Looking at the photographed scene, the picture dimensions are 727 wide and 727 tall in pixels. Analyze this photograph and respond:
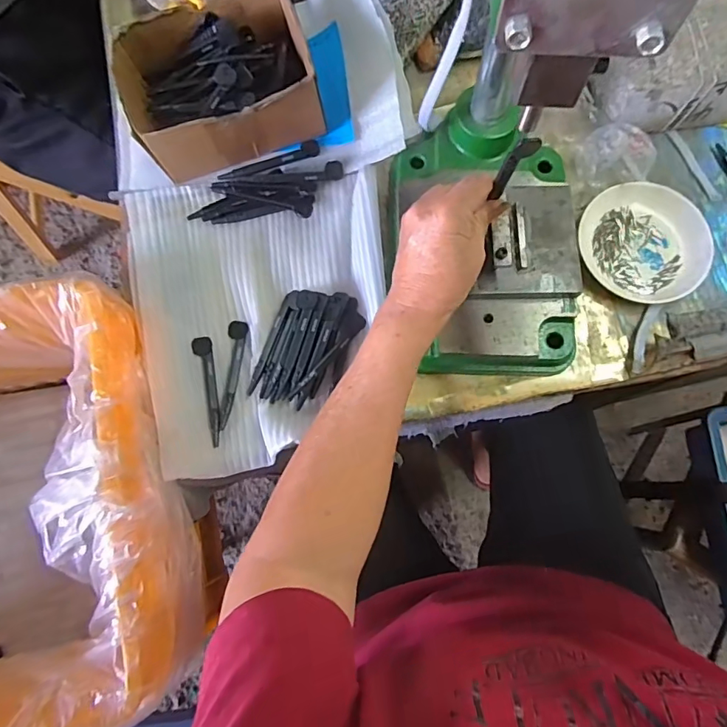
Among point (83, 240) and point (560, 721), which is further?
point (83, 240)

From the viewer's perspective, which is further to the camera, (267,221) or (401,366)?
(267,221)

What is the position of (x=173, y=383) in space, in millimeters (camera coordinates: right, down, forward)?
(-160, 17, 430)

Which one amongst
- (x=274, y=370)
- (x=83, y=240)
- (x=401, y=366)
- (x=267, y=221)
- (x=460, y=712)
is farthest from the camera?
(x=83, y=240)

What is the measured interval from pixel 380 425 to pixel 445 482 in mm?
644

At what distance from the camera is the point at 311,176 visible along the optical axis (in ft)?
1.562

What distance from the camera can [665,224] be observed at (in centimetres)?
45.6

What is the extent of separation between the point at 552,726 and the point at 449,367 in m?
0.254

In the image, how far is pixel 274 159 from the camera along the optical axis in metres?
0.474

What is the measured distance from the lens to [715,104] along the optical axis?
0.452 meters

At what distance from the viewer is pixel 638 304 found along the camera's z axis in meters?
0.440

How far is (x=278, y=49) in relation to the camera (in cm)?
47.3

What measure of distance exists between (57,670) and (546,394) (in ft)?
1.442

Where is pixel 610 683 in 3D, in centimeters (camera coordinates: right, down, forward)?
(13.0, 16.9, 25.0)

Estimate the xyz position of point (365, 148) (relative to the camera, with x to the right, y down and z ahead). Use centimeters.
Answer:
(0.3, -20.4, 47.6)

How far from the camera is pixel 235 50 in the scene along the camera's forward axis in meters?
0.458

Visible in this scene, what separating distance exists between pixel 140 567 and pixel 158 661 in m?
0.070

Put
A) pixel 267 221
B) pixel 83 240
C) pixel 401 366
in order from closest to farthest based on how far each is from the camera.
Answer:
1. pixel 401 366
2. pixel 267 221
3. pixel 83 240

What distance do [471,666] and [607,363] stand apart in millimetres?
278

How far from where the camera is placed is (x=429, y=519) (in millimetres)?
895

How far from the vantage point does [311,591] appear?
0.911 ft

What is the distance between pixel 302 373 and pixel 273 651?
0.762 feet

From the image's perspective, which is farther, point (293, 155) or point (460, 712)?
point (293, 155)
